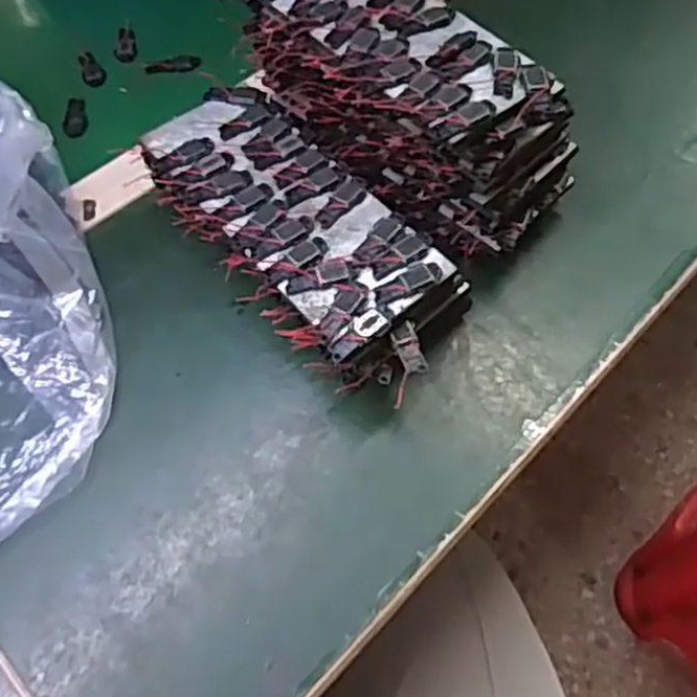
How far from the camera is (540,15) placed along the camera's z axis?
606mm

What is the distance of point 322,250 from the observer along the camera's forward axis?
41.1 cm

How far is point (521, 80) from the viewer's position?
1.313ft

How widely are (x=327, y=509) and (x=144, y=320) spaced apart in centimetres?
15.7

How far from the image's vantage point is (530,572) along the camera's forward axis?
1.122 meters

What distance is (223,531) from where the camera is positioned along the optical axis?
38.6cm

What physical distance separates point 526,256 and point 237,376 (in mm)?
192

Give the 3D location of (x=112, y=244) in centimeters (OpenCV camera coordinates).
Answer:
(-14.8, -6.7, 48.3)

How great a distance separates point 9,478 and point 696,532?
0.830 metres

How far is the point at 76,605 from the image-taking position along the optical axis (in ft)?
1.219

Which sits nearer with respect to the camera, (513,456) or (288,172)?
(513,456)

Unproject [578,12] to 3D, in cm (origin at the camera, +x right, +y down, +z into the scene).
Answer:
(19.5, -28.6, 61.0)

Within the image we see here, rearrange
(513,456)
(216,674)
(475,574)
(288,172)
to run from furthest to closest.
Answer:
(475,574) > (288,172) > (513,456) > (216,674)

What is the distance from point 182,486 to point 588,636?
2.834 ft

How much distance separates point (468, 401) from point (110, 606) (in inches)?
8.01

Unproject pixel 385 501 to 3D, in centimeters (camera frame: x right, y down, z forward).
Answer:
(2.0, 7.6, 39.0)

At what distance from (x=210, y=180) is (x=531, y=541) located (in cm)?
86.9

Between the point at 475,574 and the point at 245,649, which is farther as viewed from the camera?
the point at 475,574

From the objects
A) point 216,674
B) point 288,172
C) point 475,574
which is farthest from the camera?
point 475,574

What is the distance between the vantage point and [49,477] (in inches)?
16.03

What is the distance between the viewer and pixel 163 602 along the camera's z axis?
372 millimetres

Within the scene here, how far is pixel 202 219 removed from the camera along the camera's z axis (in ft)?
1.422
